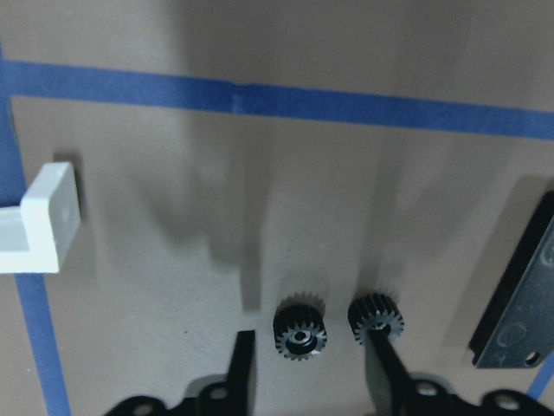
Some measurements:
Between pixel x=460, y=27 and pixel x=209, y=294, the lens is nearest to pixel x=460, y=27.
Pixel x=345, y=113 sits 13.6cm from the camera.
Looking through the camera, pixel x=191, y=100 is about 12.7cm away.
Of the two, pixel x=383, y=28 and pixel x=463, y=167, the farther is pixel x=463, y=167.
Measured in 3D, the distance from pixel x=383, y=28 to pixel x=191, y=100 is 6.4cm.
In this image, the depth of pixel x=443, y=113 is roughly 14.0cm.
